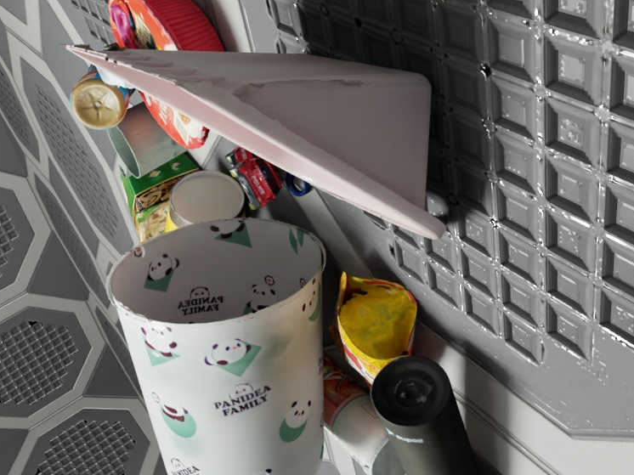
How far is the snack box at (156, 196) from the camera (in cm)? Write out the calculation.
Opposite edges: (126, 196), (201, 167)
Actual size ≈ 11.3 cm
Size in the image = √((201 − 126)² + (196 − 167)²) = 80 px
Focal length ≈ 780 px
Depth = focal length × actual size / size in the image = 780 × 11.3 / 80 = 110.2 cm
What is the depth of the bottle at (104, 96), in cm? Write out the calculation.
Opposite edges: (73, 86), (125, 115)
Actual size ≈ 7.4 cm
Size in the image = √((125 − 73)² + (115 − 86)²) = 60 px
Depth = focal length × actual size / size in the image = 780 × 7.4 / 60 = 96.2 cm
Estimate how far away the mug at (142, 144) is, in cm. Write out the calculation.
Opposite edges: (129, 107), (176, 157)
Actual size ≈ 8.7 cm
Size in the image = √((176 − 129)² + (157 − 107)²) = 69 px
Depth = focal length × actual size / size in the image = 780 × 8.7 / 69 = 98.3 cm
